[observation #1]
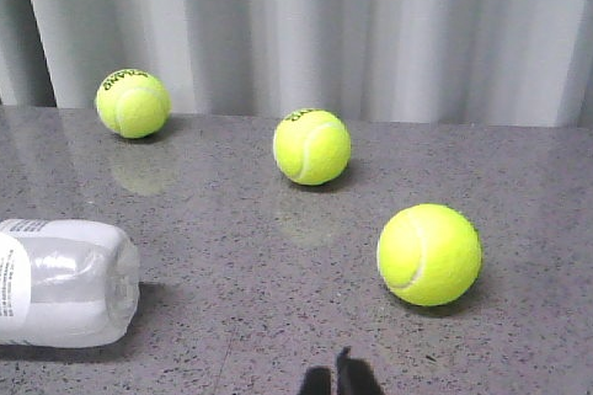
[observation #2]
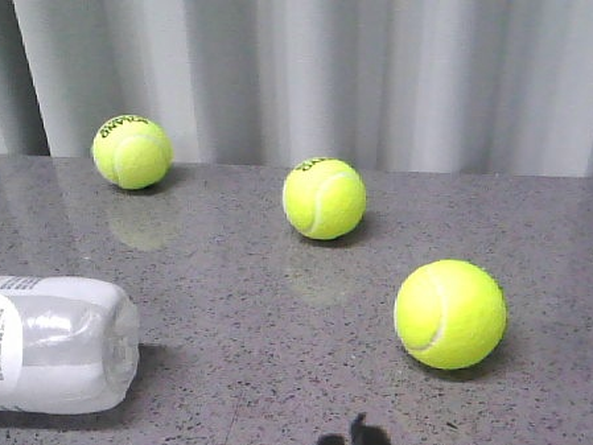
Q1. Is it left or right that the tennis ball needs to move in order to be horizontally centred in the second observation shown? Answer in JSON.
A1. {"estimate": "left"}

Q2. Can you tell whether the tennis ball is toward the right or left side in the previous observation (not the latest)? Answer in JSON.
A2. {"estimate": "right"}

